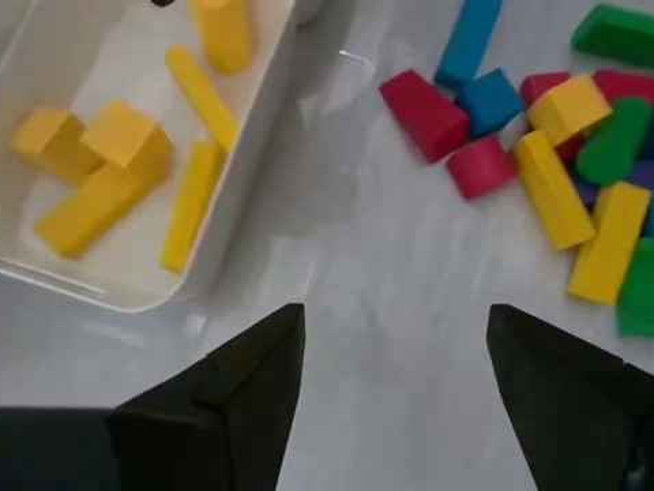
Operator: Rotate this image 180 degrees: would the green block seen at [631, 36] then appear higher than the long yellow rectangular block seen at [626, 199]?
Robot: no
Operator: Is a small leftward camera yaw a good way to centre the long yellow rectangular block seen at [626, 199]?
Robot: no
